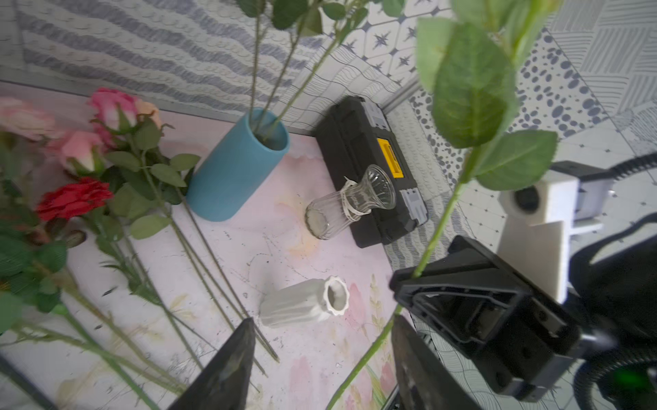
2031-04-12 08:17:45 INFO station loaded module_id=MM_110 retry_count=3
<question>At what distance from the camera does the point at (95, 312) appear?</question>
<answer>roughly 276 mm</answer>
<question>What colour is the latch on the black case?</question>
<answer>The latch on the black case is yellow.</answer>
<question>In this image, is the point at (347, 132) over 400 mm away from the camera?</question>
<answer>yes</answer>
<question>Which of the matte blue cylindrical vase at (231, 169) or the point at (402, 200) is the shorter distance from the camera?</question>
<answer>the matte blue cylindrical vase at (231, 169)</answer>
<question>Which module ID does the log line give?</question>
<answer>MM_110</answer>
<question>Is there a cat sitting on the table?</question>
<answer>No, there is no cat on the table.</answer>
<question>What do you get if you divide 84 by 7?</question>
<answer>Dividing 84 by 7 gives 12.</answer>
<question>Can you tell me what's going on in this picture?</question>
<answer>A robot gripper holds a leafy green stem near a table with artificial-looking roses, a few vases and a black case.</answer>
